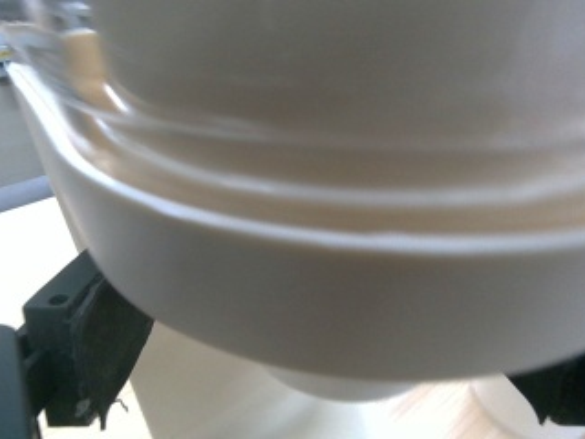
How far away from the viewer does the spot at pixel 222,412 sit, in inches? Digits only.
8.1
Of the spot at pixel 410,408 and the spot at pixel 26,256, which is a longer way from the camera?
spot at pixel 26,256
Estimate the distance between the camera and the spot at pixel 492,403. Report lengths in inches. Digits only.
8.5
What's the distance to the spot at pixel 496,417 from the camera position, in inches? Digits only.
8.4
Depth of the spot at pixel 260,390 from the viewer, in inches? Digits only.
8.5
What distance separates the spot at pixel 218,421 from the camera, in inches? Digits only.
8.0
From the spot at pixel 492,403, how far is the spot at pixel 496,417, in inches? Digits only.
0.3
